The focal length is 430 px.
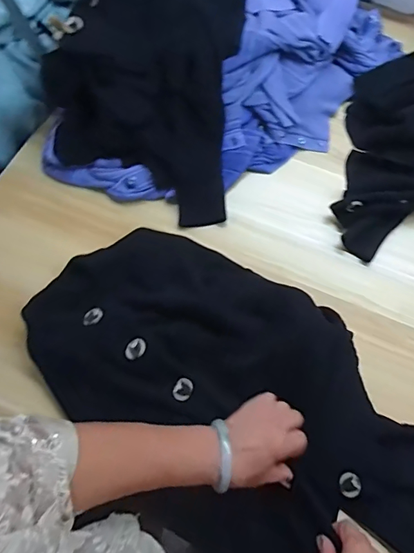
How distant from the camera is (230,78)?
67.8 centimetres

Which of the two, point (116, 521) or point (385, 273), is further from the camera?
point (385, 273)

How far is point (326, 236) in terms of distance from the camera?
0.71 meters

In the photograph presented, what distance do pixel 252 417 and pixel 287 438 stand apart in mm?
47

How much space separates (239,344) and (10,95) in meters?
0.56

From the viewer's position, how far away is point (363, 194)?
2.184 ft

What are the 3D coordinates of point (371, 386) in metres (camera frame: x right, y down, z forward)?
(0.250, 0.161, 0.656)

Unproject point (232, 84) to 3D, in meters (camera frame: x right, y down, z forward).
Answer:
(0.043, -0.329, 0.685)

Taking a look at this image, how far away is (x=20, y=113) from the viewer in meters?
0.76

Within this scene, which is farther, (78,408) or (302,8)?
(302,8)

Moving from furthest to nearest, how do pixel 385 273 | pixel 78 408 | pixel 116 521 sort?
pixel 385 273 → pixel 78 408 → pixel 116 521

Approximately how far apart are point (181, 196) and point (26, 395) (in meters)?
0.35

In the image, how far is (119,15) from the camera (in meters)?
0.65

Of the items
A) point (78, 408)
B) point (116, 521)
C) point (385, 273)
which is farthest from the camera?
point (385, 273)

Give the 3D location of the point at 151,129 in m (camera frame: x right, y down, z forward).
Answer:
(-0.086, -0.233, 0.663)

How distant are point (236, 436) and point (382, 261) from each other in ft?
1.15

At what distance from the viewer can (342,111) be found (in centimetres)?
74.1

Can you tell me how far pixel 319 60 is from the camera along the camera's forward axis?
27.46 inches

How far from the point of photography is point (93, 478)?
458 mm

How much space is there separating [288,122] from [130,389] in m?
0.48

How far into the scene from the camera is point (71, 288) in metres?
0.68

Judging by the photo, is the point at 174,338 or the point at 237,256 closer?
the point at 174,338

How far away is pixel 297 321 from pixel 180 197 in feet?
0.94
